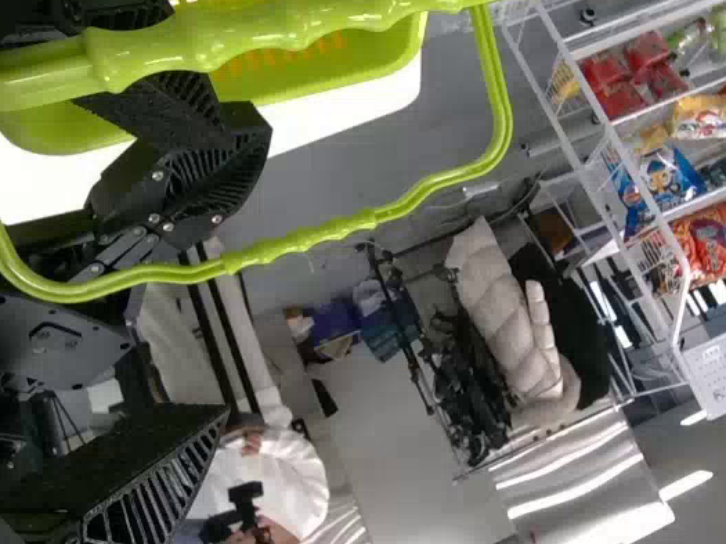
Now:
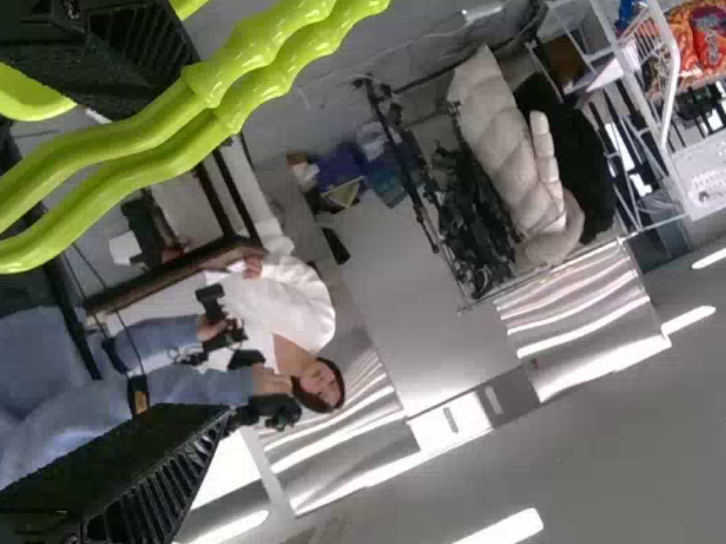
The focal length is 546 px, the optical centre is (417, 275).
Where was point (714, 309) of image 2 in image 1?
[711, 474]
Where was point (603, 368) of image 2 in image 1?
[604, 542]
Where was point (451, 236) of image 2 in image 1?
[447, 400]
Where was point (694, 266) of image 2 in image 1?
[684, 422]
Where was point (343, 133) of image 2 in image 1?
[339, 289]
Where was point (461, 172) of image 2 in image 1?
[458, 337]
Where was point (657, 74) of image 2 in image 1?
[665, 277]
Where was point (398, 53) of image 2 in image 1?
[401, 222]
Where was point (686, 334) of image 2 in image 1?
[686, 502]
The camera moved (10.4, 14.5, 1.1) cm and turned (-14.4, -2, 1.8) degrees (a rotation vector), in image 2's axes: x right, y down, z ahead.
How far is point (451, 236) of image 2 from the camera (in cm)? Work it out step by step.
Match in image 1: (447, 400)
Lens distortion: small
Without the rotation = (447, 400) rotated by (14.4, 2, -1.8) degrees = (467, 260)
Parallax in y = 260 − 236 = 24 px
Pixels from centre = 260 − 275 = -15 px
Depth = (focal length × move down − pixels from centre × move ahead) / parallax = (546 × 14.5 − (-15) × 1.1) / 24 = (7917 − (-16.5)) / 24 = 7933.5 / 24 = 330.6 cm
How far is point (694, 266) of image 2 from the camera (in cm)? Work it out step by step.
Match in image 1: (684, 422)
Lens distortion: small
Without the rotation = (684, 422) rotated by (14.4, 2, -1.8) degrees = (701, 274)
Parallax in y = 274 − 266 = 8 px, too small to triangulate
Depth by eye ≈ 748.0 cm
